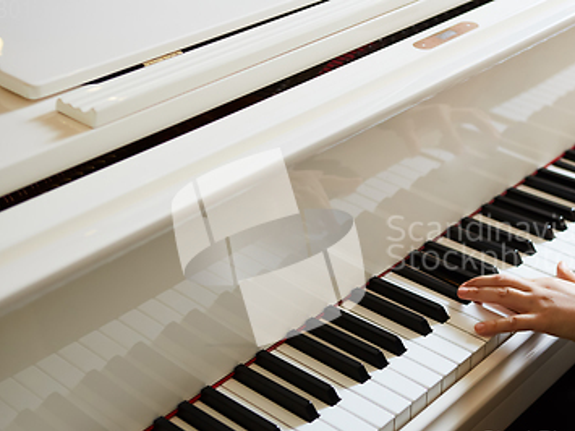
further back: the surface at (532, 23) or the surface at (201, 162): The surface at (532, 23)
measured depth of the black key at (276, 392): 29.8 inches
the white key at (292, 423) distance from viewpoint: 29.2 inches
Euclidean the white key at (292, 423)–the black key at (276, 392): 1.1 inches
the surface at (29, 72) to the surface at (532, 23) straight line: 16.7 inches
